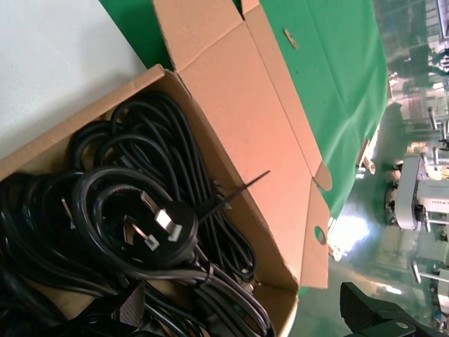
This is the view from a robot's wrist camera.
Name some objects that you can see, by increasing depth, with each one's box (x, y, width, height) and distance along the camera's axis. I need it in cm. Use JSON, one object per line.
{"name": "black power cable", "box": [0, 260, 65, 77], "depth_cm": 14.1}
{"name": "black power cable", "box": [0, 172, 120, 124], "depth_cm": 14.4}
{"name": "white board", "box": [0, 0, 145, 159], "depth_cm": 17.8}
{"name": "black power cable", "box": [69, 92, 188, 190], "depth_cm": 19.6}
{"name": "black power cable", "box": [72, 166, 203, 171], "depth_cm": 20.0}
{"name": "brown cardboard box", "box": [0, 0, 331, 336], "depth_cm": 25.5}

